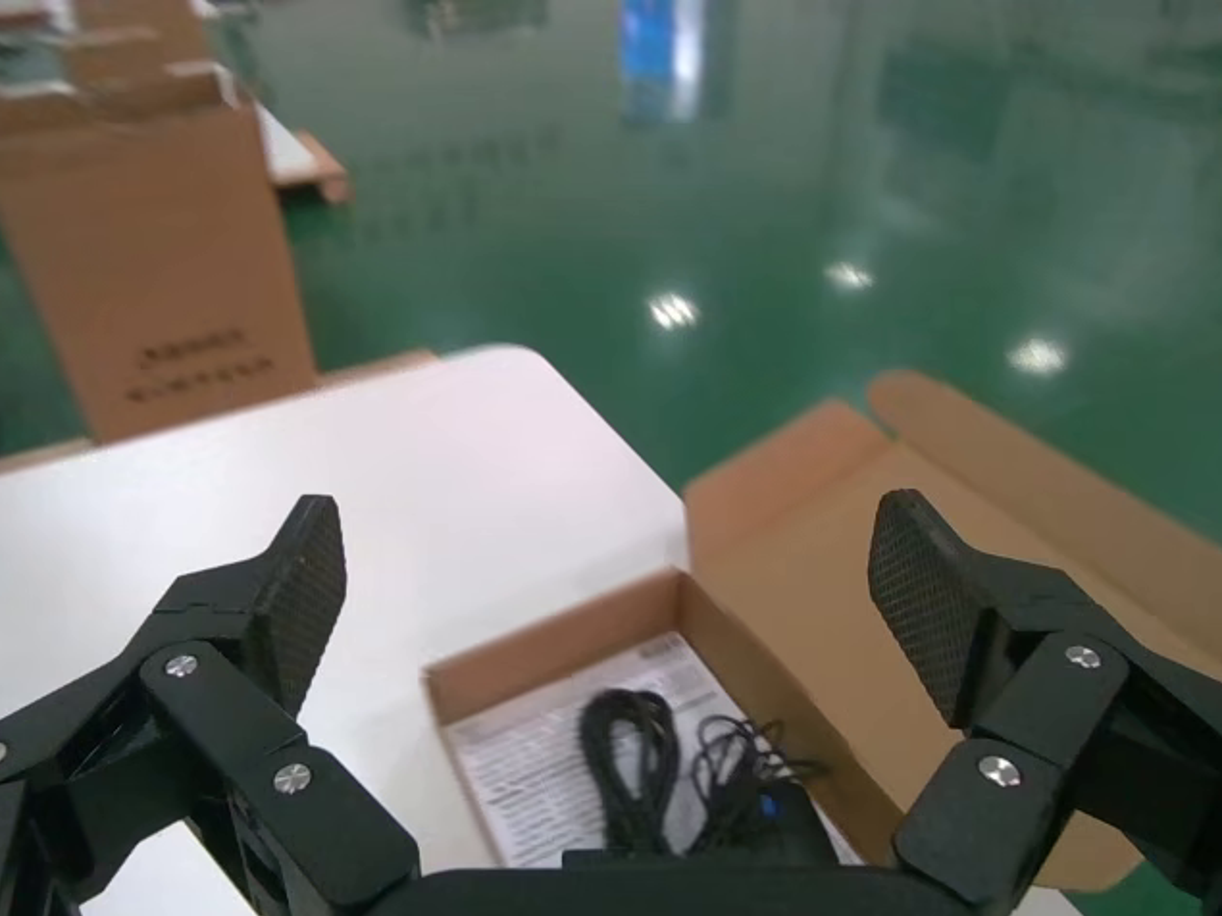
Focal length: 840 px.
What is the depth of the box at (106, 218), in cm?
131.7
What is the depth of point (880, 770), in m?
0.397
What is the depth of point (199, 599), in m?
0.115
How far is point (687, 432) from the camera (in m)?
2.188
